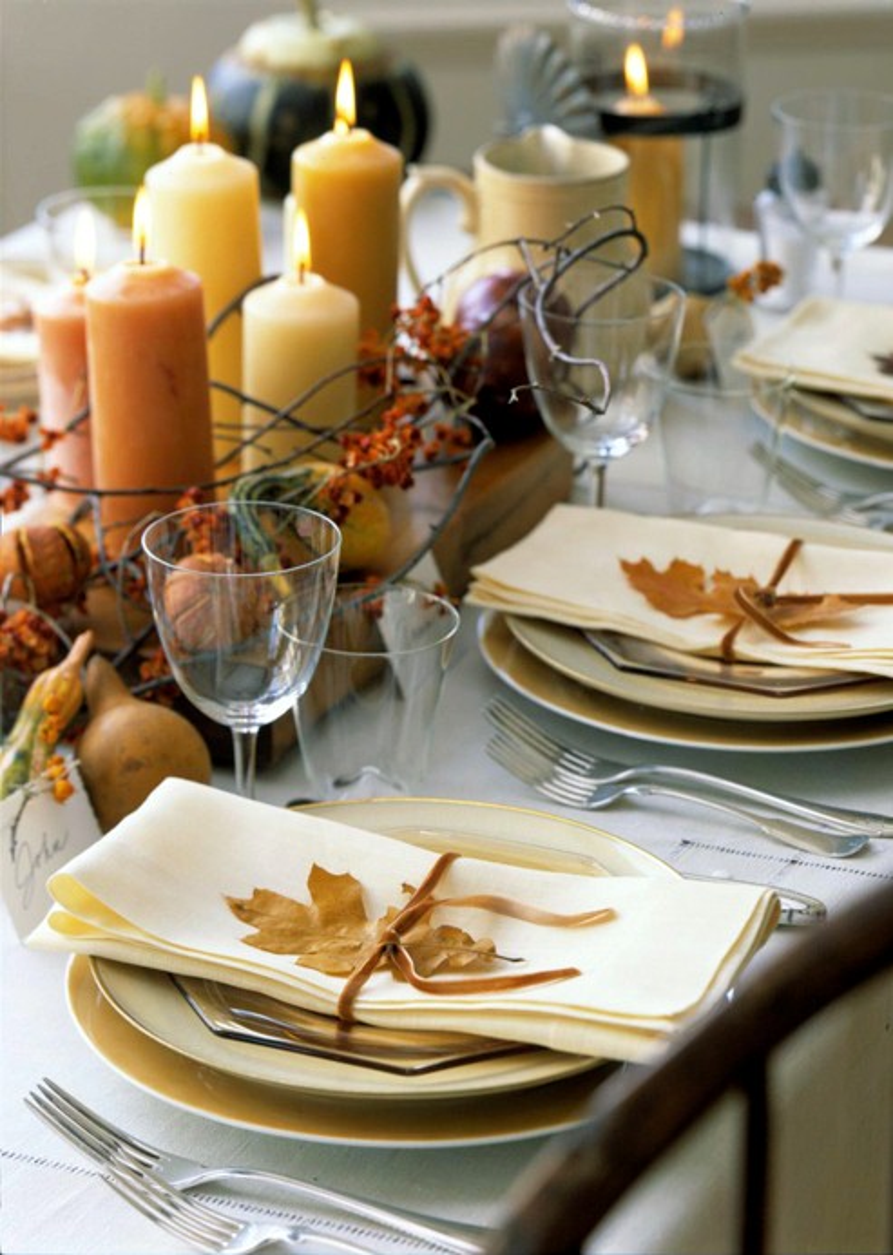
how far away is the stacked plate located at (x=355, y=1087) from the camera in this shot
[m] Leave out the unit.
0.96

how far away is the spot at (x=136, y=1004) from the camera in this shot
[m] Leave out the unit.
1.00

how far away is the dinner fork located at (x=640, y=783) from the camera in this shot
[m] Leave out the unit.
1.21

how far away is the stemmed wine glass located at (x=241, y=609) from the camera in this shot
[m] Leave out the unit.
1.08

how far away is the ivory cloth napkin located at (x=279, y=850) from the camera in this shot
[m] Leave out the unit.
1.08

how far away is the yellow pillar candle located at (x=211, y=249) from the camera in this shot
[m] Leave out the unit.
1.49

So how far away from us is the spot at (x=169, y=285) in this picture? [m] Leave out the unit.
1.30

